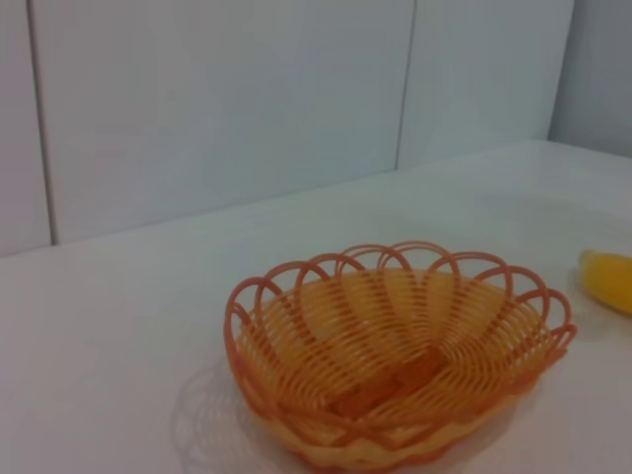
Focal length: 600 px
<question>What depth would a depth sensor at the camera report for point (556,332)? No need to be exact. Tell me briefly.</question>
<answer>Looks like 291mm.</answer>
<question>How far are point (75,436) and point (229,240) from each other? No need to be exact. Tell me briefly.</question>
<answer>Best guess: 227mm.</answer>
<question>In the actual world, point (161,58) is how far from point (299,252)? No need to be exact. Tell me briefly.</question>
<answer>Close to 173mm.</answer>
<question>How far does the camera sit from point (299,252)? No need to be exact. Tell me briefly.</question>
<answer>Looks like 450mm.</answer>
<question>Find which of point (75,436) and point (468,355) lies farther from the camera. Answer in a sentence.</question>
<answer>It's point (468,355).</answer>
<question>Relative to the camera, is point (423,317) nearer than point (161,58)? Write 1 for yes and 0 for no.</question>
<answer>1</answer>
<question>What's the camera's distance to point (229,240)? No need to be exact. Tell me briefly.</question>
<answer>463mm, roughly.</answer>
